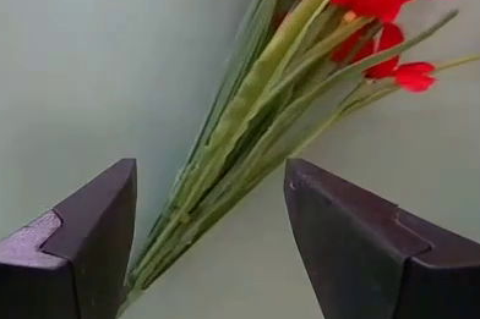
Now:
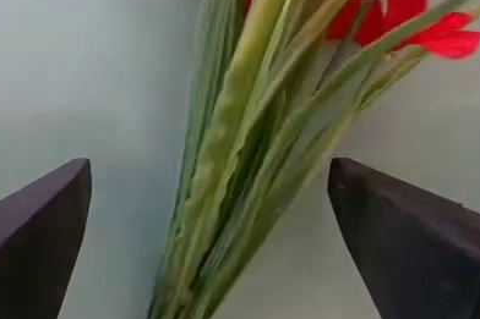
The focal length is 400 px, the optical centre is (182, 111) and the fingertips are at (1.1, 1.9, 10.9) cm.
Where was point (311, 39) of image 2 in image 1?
[320, 54]
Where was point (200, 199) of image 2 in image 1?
[214, 148]
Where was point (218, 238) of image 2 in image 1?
[220, 180]
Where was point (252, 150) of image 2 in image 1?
[257, 125]
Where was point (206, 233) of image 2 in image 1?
[212, 174]
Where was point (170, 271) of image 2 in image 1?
[179, 196]
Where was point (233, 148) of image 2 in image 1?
[246, 117]
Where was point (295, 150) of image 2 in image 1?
[289, 132]
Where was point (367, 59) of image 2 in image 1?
[353, 71]
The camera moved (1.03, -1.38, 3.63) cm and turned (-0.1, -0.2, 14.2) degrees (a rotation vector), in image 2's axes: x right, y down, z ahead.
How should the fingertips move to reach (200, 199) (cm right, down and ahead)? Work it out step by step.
Match in image 1: (214, 148)
Lens distortion: small
With the camera's turn undone = (214, 148) rotated by (0.1, 0.2, -14.2) degrees = (223, 138)
Shift in y = 138 − 199 = -61 px
Pixels from centre = 138 − 111 = 27 px
Depth = (focal length × move down − pixels from centre × move ahead) / shift = (400 × (-1.38) − 27 × 3.63) / (-61) = (-552 − 98.01) / (-61) = -650.01 / (-61) = 10.7 cm
Right of the camera = (x − centre x) × depth / focal length = (200 − 182) × 10.7 / 400 = 0.5 cm
Down from the camera = (y − centre y) × depth / focal length = (199 − 111) × 10.7 / 400 = 2.4 cm
Offset = (right, down, depth) − fingertips = (0.5, 2.4, 10.7) − (1.1, 1.9, 10.9) = (-0.6, 0.5, -0.2) cm
Between the fingers? yes
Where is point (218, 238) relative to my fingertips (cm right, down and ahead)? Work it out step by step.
Match in image 1: (220, 180)
Lens distortion: small
With the camera's turn undone = (220, 180) rotated by (0.1, 0.2, -14.2) degrees = (237, 168)
Shift in y = 168 − 238 = -70 px
Pixels from centre = 168 − 111 = 57 px
Depth = (focal length × move down − pixels from centre × move ahead) / shift = (400 × (-1.38) − 57 × 3.63) / (-70) = (-552 − 206.91) / (-70) = -758.91 / (-70) = 10.8 cm
Right of the camera = (x − centre x) × depth / focal length = (218 − 182) × 10.8 / 400 = 1.0 cm
Down from the camera = (y − centre y) × depth / focal length = (238 − 111) × 10.8 / 400 = 3.4 cm
Offset = (right, down, depth) − fingertips = (1.0, 3.4, 10.8) − (1.1, 1.9, 10.9) = (-0.1, 1.5, -0.1) cm
Between the fingers? maybe
